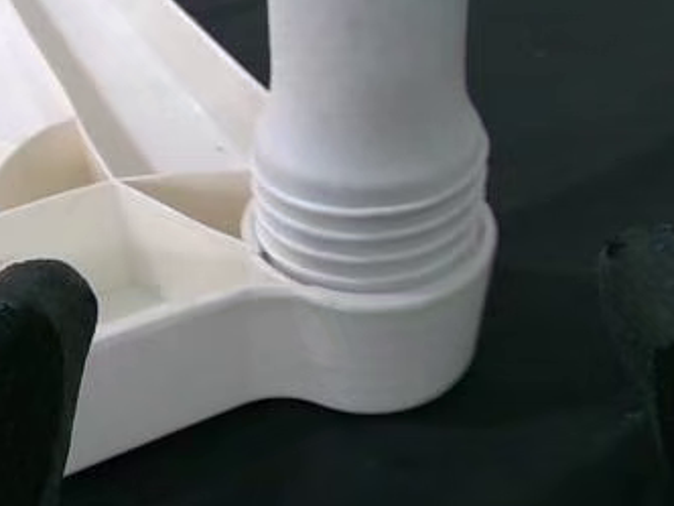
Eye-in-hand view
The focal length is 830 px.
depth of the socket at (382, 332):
18.0 centimeters
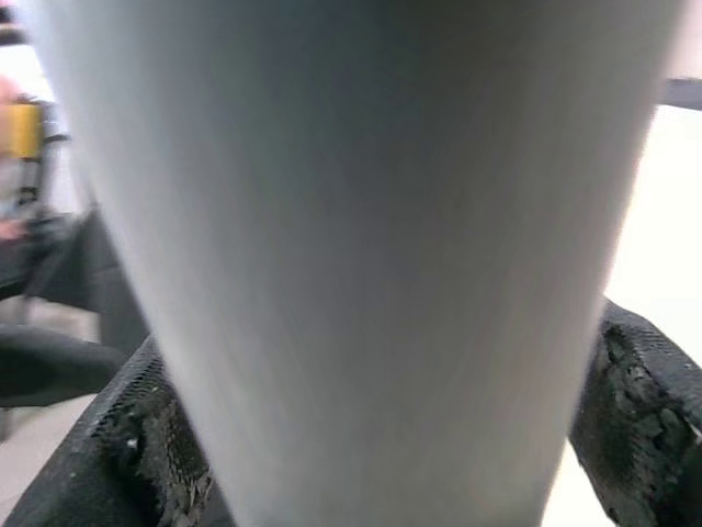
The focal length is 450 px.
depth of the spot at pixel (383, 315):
4.8 centimeters
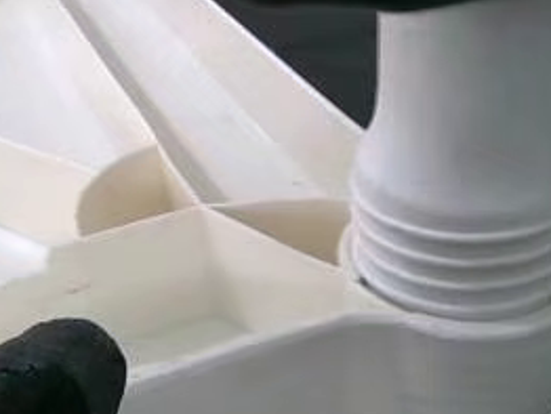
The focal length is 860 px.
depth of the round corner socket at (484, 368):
17.6 centimeters
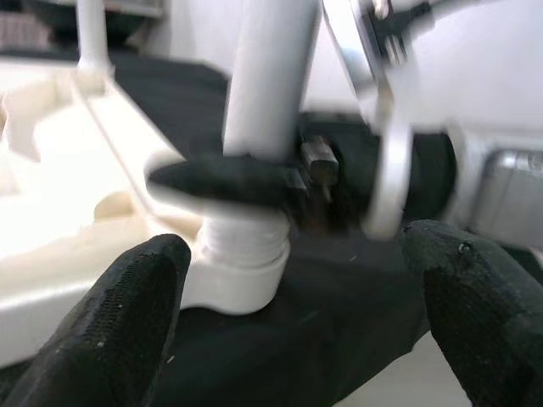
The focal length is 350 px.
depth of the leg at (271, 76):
14.1 centimeters
